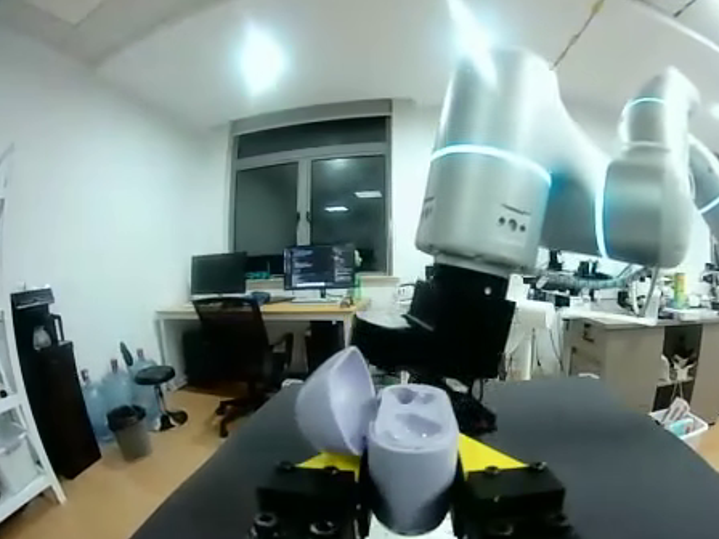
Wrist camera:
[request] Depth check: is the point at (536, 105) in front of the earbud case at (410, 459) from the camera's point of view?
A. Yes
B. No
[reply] B
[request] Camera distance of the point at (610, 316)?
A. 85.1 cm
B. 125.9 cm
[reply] B
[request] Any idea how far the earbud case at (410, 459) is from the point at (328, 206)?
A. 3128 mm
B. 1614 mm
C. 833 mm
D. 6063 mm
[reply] A
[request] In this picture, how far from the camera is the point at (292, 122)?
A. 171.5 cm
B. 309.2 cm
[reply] B
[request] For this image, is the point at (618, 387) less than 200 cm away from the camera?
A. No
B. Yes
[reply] B
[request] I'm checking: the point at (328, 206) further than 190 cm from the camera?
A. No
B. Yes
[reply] B
